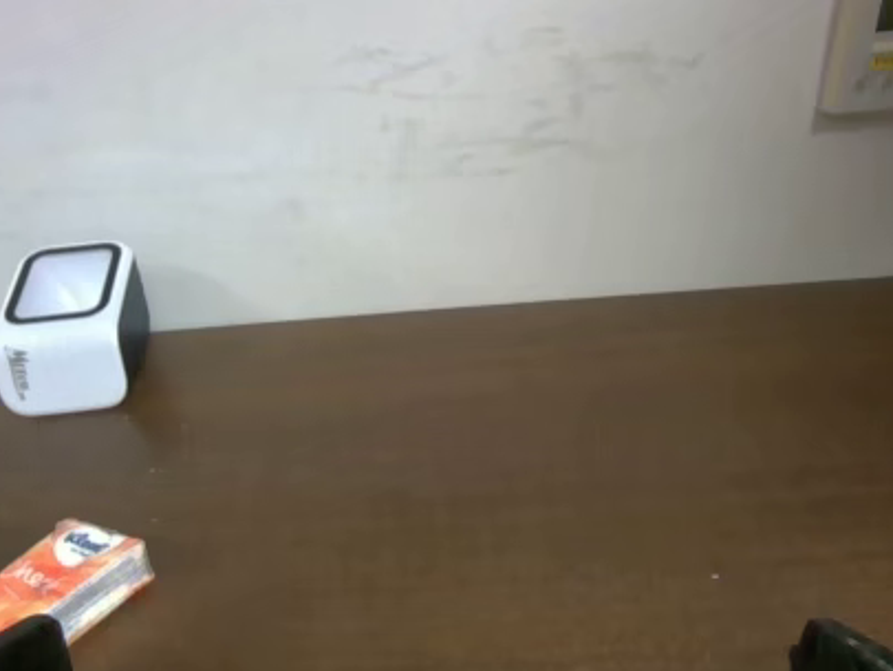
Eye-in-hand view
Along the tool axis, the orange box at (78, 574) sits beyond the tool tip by 189 millimeters.
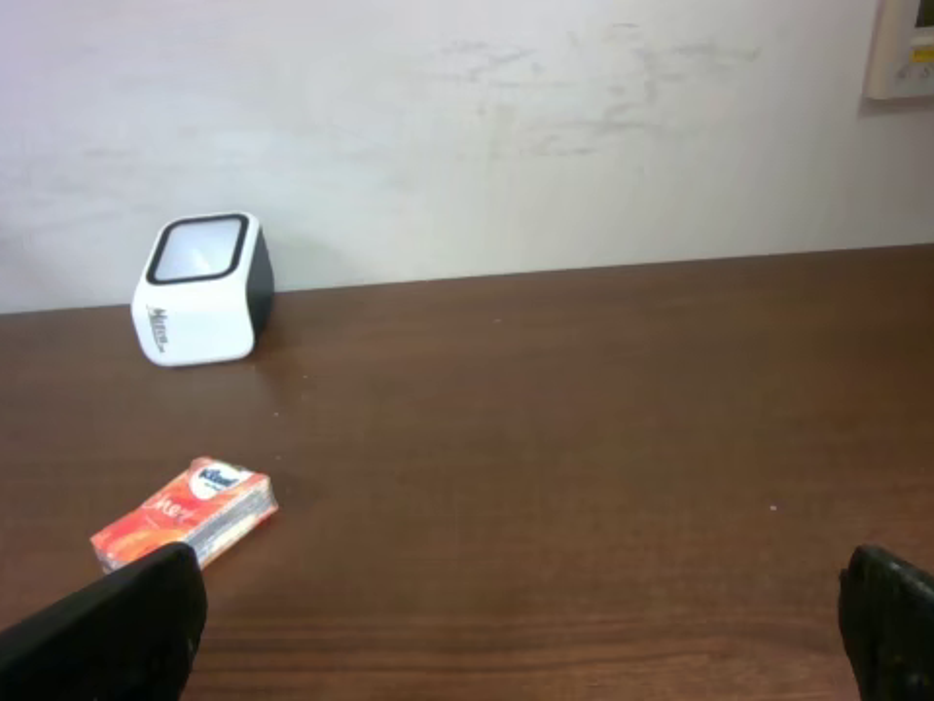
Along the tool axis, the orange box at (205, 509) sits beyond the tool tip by 188 millimeters.
